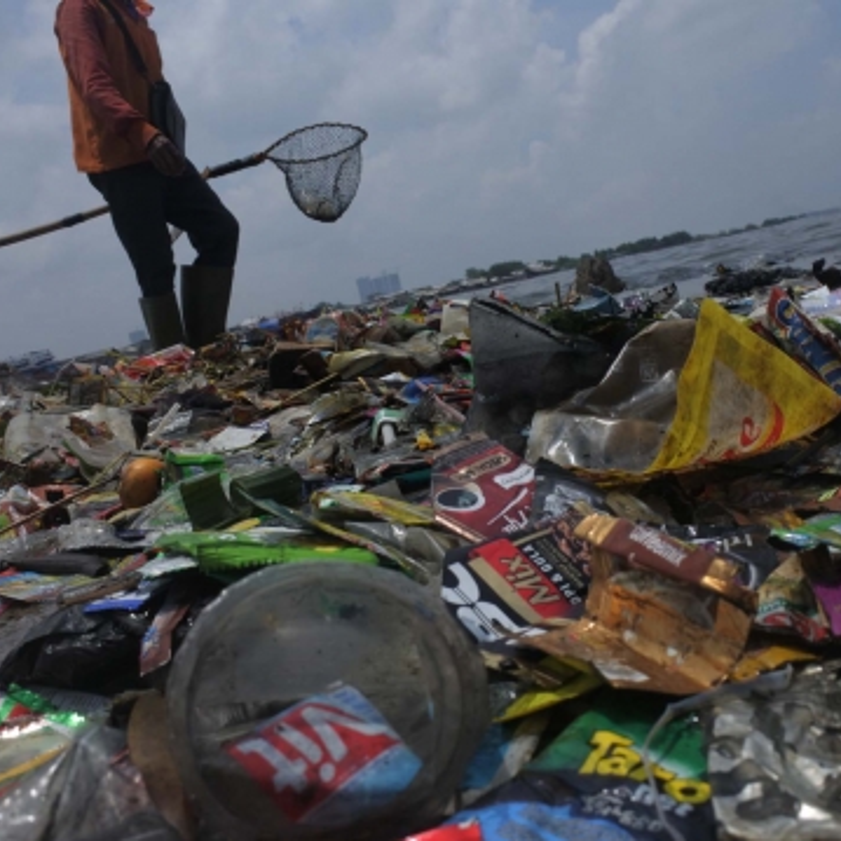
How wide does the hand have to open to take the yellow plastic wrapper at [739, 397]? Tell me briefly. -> Best guess: 104 mm.
